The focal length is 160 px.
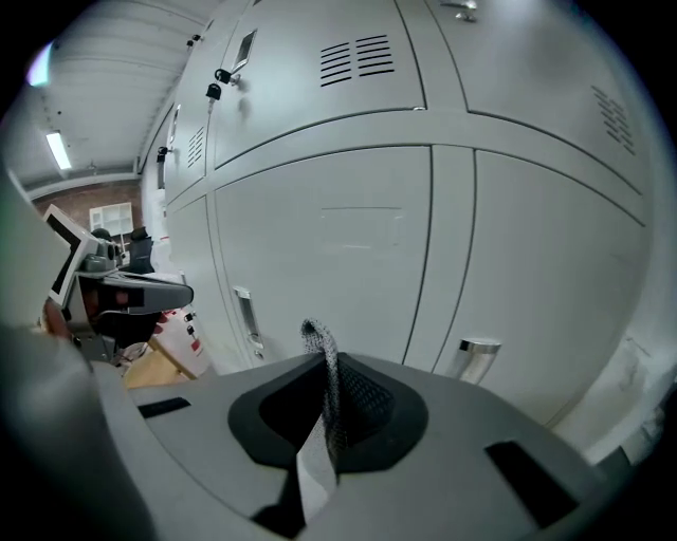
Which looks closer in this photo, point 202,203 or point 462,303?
point 462,303

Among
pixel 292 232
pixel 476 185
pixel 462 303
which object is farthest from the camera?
pixel 292 232

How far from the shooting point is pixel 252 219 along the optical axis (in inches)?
6.61

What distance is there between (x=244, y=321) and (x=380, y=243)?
240mm

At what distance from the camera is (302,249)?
0.15m

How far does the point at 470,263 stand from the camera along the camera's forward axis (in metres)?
0.10

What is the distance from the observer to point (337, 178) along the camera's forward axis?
12.0cm

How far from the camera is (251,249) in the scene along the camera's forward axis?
182mm

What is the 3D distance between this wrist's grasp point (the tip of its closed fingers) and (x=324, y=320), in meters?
0.06

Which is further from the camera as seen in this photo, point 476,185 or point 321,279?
point 321,279

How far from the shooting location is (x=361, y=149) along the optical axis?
4.21 inches

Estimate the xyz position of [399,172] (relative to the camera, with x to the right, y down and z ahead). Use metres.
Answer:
(0.046, -0.073, 0.102)

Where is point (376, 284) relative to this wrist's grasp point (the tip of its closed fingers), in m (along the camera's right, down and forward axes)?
(0.040, -0.042, 0.027)

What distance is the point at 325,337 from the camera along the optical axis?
0.11 meters

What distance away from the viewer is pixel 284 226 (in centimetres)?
15.3

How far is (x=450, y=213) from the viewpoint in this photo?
9.7 centimetres

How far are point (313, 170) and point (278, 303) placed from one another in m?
0.15

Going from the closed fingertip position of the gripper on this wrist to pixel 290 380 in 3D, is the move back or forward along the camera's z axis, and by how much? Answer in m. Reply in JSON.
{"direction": "back", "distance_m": 0.040}

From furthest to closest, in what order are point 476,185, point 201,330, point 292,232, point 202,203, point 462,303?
point 201,330 → point 202,203 → point 292,232 → point 462,303 → point 476,185

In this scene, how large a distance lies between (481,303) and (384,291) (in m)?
0.08

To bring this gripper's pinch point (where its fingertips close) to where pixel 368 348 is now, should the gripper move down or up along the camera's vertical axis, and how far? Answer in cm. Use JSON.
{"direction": "down", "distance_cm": 2.6}

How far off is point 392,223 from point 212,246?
0.877ft

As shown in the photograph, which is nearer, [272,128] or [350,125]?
[350,125]

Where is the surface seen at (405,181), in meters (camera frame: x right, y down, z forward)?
(0.050, -0.066, 0.102)

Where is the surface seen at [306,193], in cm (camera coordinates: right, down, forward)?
(-2.8, -7.1, 13.4)

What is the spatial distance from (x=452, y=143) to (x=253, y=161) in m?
0.19
